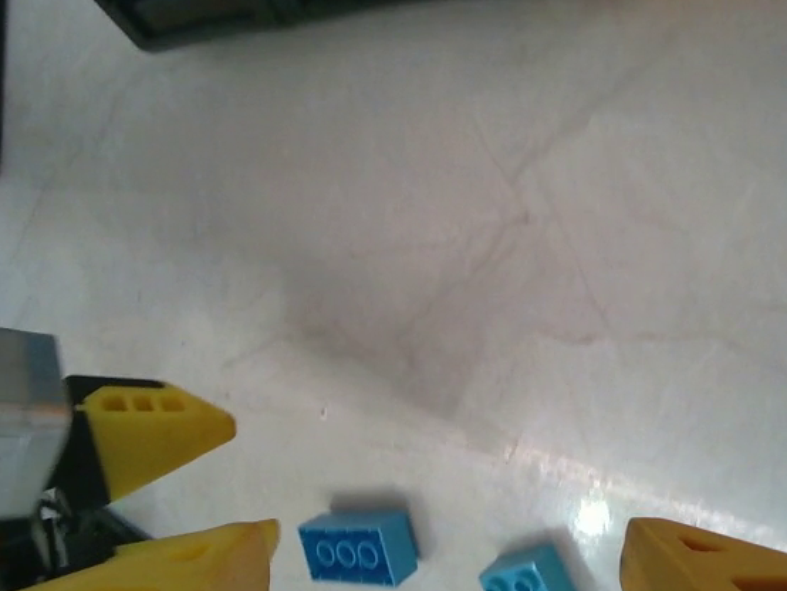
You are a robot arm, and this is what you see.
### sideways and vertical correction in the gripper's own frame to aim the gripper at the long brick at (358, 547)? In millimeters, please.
left: 40mm, down: 147mm

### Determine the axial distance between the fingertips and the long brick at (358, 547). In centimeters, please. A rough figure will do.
approximately 14cm

